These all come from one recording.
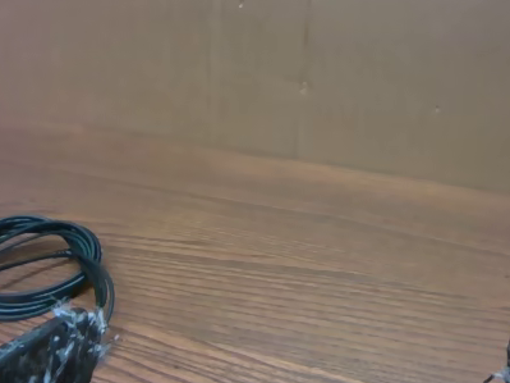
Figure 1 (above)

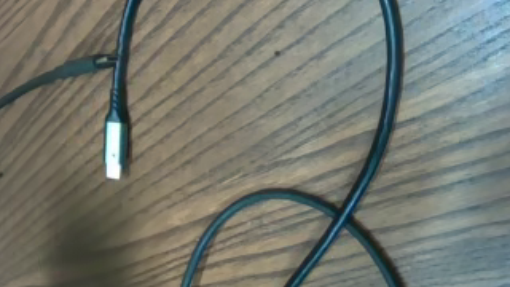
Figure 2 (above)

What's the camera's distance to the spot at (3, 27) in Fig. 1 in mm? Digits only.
737
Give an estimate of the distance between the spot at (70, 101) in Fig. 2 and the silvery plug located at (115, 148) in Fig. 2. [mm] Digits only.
41
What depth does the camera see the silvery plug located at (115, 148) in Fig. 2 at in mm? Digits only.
247
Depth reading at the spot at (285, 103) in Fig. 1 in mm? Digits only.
620
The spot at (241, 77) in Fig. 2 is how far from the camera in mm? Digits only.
213
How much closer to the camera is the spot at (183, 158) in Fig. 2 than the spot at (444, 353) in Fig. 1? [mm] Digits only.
76
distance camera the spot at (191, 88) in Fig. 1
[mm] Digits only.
664
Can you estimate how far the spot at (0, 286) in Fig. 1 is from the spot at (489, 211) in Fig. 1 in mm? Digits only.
543
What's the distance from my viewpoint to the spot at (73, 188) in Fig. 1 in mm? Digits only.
552
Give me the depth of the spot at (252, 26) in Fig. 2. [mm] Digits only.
206
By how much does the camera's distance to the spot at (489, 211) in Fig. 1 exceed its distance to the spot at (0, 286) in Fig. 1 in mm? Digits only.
122
